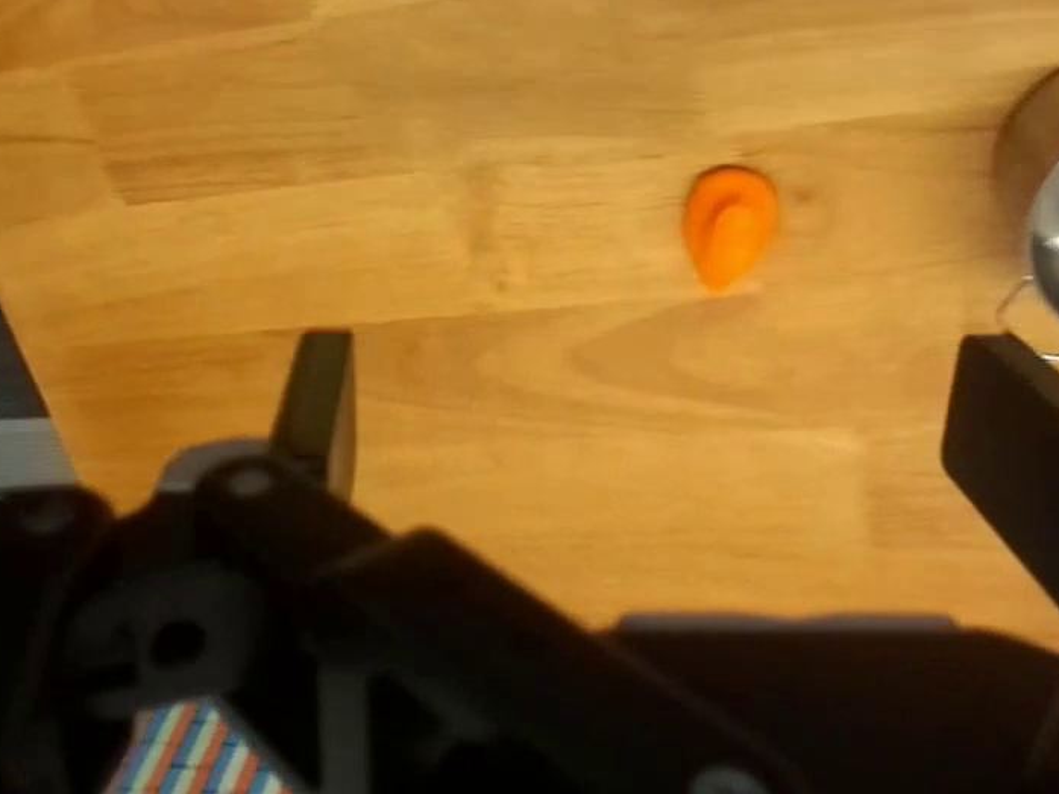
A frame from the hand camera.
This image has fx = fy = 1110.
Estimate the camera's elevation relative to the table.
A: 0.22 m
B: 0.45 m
B
